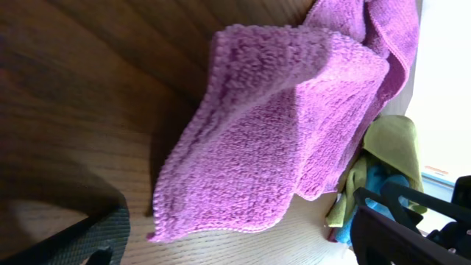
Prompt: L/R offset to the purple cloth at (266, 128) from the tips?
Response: Right 0.6 inches

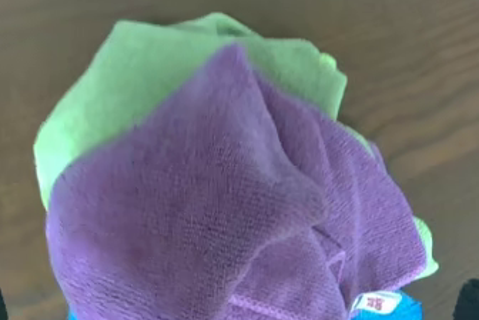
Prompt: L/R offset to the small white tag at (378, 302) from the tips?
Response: Right 2.9 inches

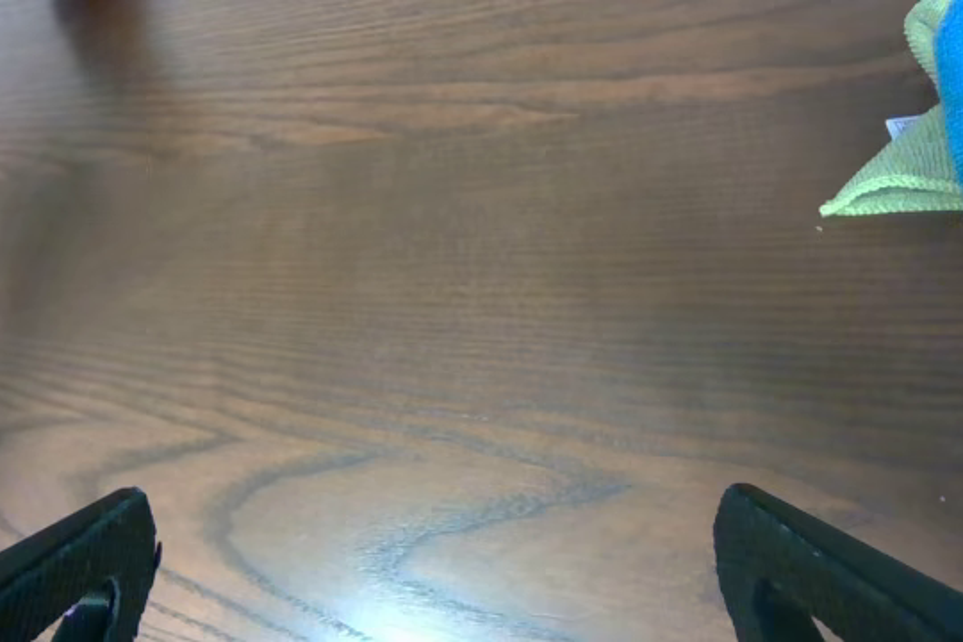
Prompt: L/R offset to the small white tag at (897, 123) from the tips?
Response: Right 7.7 inches

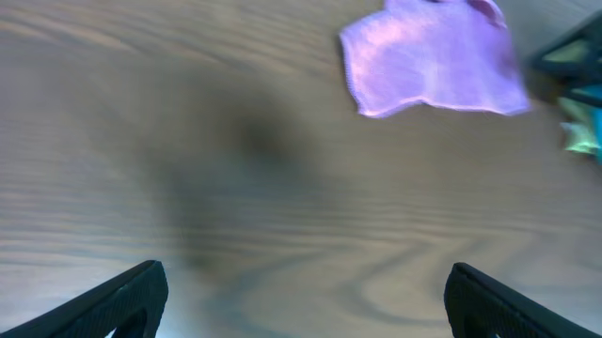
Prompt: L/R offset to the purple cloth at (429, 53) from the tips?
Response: Right 6.2 inches

